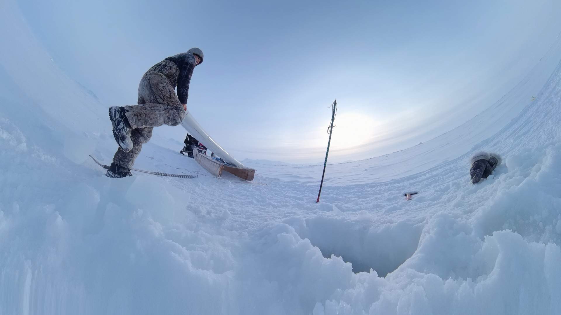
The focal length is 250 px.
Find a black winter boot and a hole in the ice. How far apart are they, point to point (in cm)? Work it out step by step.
Black winter boot: pixel (120, 128), depth ≈ 160.9 cm
Hole in the ice: pixel (364, 243), depth ≈ 167.2 cm
Gap in the image plane ≈ 179.1 cm
Depth gap = 167.2 - 160.9 = 6.3 cm
Total distance = √(gap in the image plane² + depth gap²) = √(179.1² + 6.3²) = 179.2 cm
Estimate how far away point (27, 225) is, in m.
0.972
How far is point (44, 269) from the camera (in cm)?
92.2
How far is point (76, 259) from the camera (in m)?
0.967
